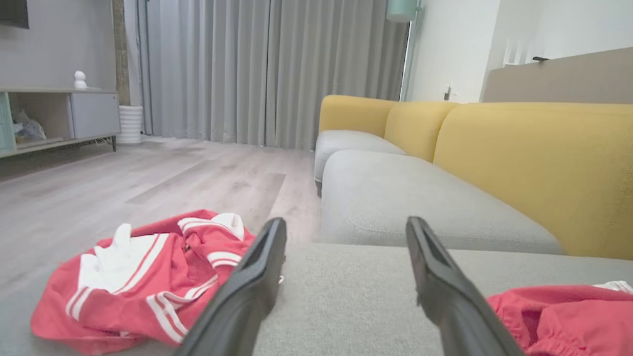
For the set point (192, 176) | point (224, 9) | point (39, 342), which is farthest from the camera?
point (224, 9)

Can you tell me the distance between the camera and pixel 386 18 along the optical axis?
3.507 meters

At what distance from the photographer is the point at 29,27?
2.137m

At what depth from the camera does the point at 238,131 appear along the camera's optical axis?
12.224ft

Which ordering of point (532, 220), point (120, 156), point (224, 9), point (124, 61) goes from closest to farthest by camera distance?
point (532, 220)
point (120, 156)
point (124, 61)
point (224, 9)

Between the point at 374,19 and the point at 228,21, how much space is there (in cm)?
159.5

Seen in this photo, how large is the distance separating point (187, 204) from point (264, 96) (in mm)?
2267

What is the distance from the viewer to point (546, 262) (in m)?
0.468

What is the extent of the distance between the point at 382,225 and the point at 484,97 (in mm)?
1554

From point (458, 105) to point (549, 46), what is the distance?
2.099 feet

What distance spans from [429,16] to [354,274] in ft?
10.518

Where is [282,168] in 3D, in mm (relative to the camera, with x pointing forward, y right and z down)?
(2700, -287, -77)

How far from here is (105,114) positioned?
2.517 meters

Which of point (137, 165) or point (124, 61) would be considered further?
point (124, 61)

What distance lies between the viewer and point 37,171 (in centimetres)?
198.2

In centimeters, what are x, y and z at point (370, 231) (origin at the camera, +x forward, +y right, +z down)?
(67.2, 12.1, 11.9)

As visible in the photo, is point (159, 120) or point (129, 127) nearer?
point (129, 127)

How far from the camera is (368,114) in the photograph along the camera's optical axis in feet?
9.416

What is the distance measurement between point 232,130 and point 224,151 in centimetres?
60.6

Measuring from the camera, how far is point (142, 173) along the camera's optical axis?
7.059 ft

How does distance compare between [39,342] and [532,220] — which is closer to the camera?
[39,342]

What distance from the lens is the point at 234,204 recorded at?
1.718m

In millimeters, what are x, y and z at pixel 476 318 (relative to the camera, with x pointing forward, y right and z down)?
(65, 37, 32)
